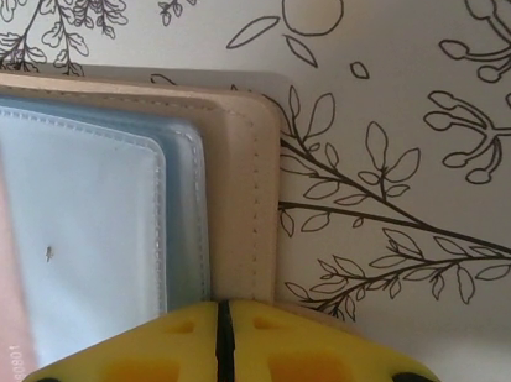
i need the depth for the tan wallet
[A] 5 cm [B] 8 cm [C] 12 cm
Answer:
B
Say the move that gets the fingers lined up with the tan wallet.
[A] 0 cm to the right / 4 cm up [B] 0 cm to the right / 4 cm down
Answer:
A
